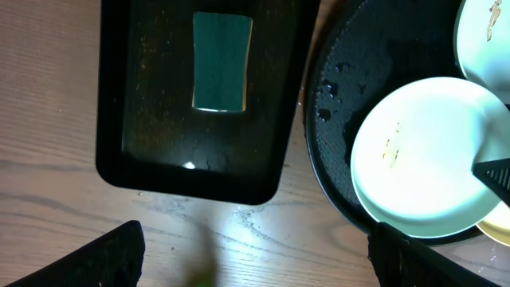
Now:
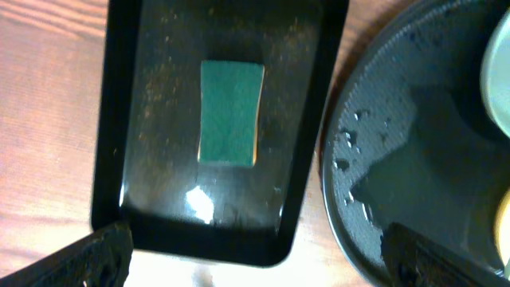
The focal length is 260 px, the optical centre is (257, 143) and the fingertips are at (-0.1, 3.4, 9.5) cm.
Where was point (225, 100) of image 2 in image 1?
[217, 50]
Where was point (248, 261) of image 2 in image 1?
[237, 201]
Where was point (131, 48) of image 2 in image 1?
[125, 0]
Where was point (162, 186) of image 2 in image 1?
[160, 135]
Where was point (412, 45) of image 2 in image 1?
[390, 2]
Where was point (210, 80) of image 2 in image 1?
[203, 31]
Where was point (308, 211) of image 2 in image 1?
[293, 159]
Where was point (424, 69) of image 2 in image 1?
[400, 24]
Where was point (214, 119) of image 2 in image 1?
[207, 68]
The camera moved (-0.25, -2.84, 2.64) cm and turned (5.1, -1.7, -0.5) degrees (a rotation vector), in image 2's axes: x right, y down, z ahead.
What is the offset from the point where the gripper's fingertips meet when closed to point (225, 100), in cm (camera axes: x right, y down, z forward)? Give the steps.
Same point in image 1: (217, 50)
Lens distortion: small
Without the rotation = (217, 50) rotated by (-5.1, 1.7, 0.5) degrees = (227, 75)
Shift in y = 75 - 100 = -25 px
Pixels from centre = 75 - 143 = -68 px
Depth = (focal length * move down - pixels from centre * move ahead) / shift = (260 * (-2.84) - (-68) * 2.64) / (-25) = (-738.4 - (-179.52)) / (-25) = -558.88 / (-25) = 22.4 cm
Right of the camera = (x - centre x) * depth / focal length = (225 - 257) * 22.4 / 260 = -2.8 cm
Down from the camera = (y - centre y) * depth / focal length = (100 - 143) * 22.4 / 260 = -3.7 cm
From the fingertips = (right, down, depth) - fingertips = (-2.8, -3.7, 22.4) - (-0.1, 3.4, 9.5) = (-2.7, -7.1, 12.9) cm
Would closing now pinch that exact spot? no
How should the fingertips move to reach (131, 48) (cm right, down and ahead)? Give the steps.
Same point in image 1: (125, 0)
Lens distortion: small
Without the rotation = (125, 0) rotated by (-5.1, 1.7, 0.5) degrees = (141, 30)
Shift in y = 30 - 48 = -18 px
Pixels from centre = 30 - 143 = -113 px
Depth = (focal length * move down - pixels from centre * move ahead) / shift = (260 * (-2.84) - (-113) * 2.64) / (-18) = (-738.4 - (-298.32)) / (-18) = -440.08 / (-18) = 24.4 cm
Right of the camera ≈ -12.0 cm
Down from the camera ≈ -9.1 cm
From the fingertips = (right, down, depth) - fingertips = (-12.0, -9.1, 24.4) - (-0.1, 3.4, 9.5) = (-11.9, -12.5, 14.9) cm
Would closing now pinch that exact spot? no
